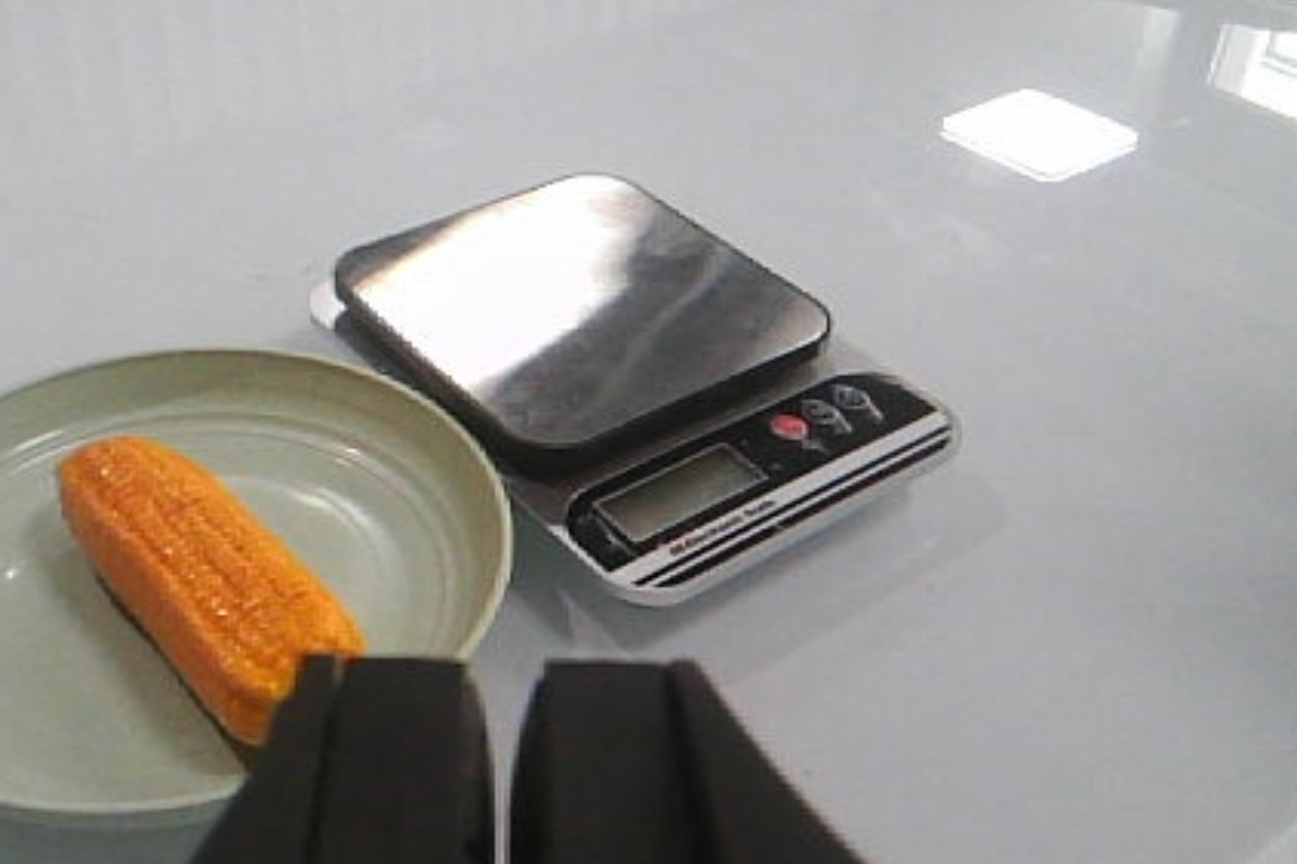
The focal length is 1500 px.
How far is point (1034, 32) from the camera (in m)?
0.817
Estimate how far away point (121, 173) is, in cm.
67.9
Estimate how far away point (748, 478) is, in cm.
46.7
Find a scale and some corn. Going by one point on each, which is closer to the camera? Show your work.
Scale: pixel (665, 401), depth ≈ 47.7 cm
Corn: pixel (219, 594), depth ≈ 39.5 cm
Depths: 39.5 < 47.7
Answer: corn
